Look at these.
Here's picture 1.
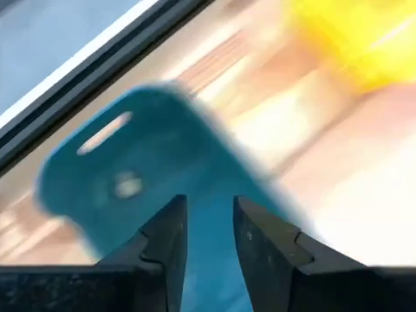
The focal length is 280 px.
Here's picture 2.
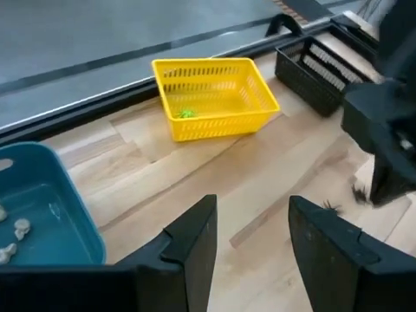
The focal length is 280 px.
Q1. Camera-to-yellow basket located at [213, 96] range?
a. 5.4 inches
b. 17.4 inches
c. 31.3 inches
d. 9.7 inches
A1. b

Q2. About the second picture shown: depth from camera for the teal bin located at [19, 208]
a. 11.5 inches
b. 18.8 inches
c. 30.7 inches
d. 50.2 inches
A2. a

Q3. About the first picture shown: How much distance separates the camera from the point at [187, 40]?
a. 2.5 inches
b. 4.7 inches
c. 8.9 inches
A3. c

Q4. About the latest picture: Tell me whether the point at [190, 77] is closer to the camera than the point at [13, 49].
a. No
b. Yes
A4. b

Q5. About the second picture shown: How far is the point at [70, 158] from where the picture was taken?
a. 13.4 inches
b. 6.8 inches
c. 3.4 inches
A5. a

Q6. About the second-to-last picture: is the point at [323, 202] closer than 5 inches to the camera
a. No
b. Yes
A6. a

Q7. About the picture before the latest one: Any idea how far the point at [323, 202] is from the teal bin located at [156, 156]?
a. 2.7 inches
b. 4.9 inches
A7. b

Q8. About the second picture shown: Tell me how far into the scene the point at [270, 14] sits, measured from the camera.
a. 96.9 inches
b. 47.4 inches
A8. a

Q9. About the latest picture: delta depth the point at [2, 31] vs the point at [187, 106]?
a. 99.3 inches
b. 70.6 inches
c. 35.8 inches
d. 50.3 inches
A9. d

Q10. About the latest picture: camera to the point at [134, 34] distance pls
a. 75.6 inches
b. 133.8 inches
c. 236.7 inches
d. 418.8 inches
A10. a

